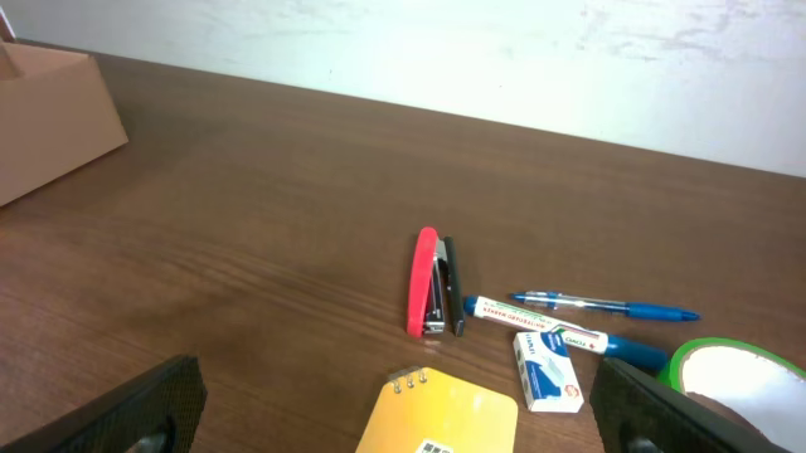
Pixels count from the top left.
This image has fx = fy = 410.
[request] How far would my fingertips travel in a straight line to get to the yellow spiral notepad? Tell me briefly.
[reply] Around 15.9 cm to the yellow spiral notepad.
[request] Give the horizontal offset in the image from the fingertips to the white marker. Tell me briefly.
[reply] Should be 8.4 cm to the right.
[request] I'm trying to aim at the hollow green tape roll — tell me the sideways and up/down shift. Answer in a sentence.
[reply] You'd go 20.7 cm to the right and 11.3 cm down.
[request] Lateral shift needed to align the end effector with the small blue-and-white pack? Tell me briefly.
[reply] Around 9.3 cm to the right.
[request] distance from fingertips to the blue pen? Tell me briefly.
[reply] Close to 27.5 cm.
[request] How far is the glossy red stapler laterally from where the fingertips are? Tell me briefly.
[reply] Approximately 2.1 cm to the right.
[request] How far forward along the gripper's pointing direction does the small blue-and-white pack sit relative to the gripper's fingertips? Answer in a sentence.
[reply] The small blue-and-white pack is 12.6 cm ahead.
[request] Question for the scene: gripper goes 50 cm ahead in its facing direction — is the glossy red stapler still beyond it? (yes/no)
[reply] no
